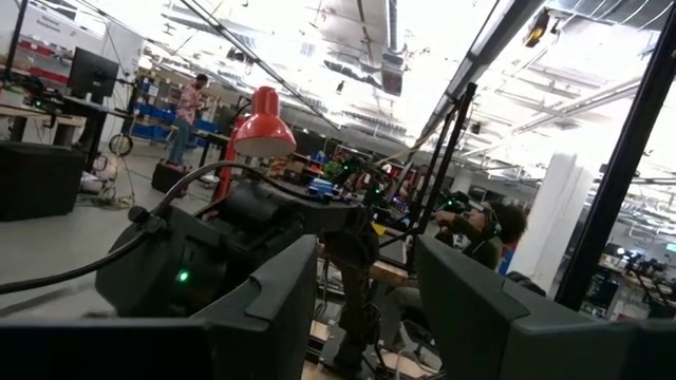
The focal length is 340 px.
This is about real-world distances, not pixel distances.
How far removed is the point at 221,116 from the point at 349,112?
6.802 ft

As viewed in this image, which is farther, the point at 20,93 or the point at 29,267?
the point at 20,93

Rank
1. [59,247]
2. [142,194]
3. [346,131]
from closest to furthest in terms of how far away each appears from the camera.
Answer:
[59,247], [142,194], [346,131]

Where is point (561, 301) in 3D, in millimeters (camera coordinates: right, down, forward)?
(460, 226, 704)

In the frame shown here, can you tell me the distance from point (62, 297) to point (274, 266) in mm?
2683

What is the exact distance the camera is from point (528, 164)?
5124 mm

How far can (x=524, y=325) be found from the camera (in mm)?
56

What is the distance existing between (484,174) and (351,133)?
2.244 metres

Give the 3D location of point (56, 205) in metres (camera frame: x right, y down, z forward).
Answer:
(-2.590, 0.116, 3.088)

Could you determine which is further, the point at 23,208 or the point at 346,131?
the point at 346,131

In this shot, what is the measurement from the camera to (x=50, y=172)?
293.1cm

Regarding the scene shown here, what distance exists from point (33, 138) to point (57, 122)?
272mm

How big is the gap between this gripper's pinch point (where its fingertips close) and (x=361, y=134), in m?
5.666

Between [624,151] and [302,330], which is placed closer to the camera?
[302,330]

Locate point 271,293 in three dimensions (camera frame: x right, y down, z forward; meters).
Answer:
(-0.013, 0.020, 0.067)

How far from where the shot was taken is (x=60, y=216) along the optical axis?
3.124m

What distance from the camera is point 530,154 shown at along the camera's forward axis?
201.70 inches

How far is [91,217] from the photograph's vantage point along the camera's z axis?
3.355 m

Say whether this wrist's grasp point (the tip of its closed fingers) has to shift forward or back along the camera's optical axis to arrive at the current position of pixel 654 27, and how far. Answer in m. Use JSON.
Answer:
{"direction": "forward", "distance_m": 1.892}

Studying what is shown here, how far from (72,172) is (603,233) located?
390.4cm

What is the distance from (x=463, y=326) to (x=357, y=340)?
72.8 cm

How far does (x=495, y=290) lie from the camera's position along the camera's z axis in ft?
0.228

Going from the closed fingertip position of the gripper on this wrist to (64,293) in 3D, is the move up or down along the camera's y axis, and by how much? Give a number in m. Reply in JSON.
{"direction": "down", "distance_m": 0.615}

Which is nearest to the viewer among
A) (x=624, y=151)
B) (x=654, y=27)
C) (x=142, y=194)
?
(x=624, y=151)

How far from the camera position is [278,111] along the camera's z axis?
2.222 ft

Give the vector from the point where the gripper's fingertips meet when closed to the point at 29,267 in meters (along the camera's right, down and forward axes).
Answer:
(-2.075, 0.479, 2.136)

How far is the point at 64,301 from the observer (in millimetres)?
2048
